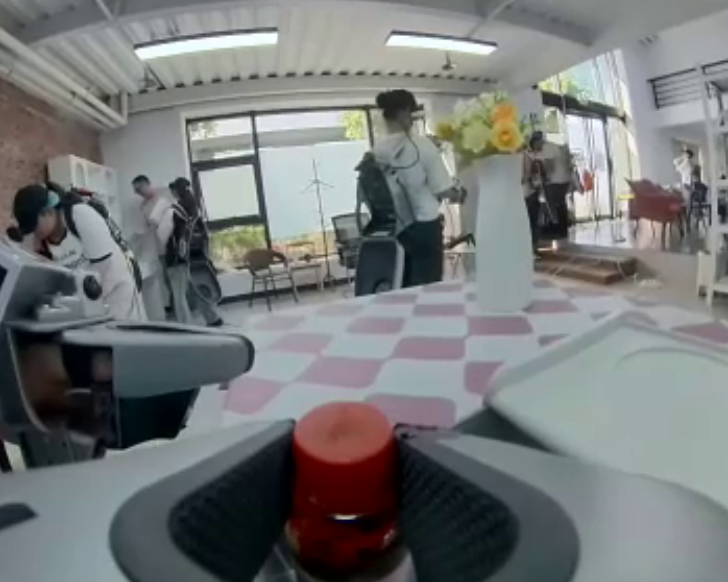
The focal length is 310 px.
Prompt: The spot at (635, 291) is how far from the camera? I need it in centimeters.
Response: 261.3 cm

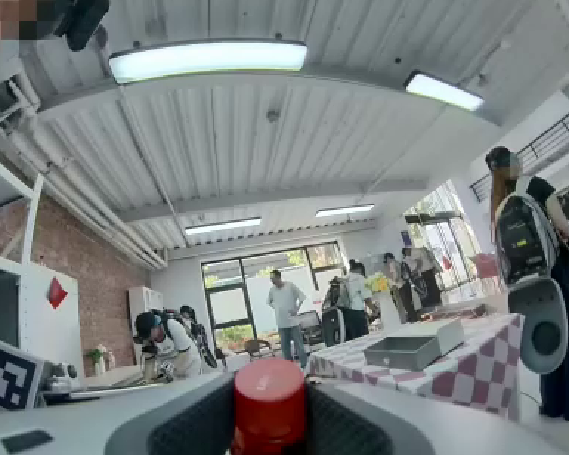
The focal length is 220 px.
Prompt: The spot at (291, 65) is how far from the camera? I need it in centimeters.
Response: 142.3 cm

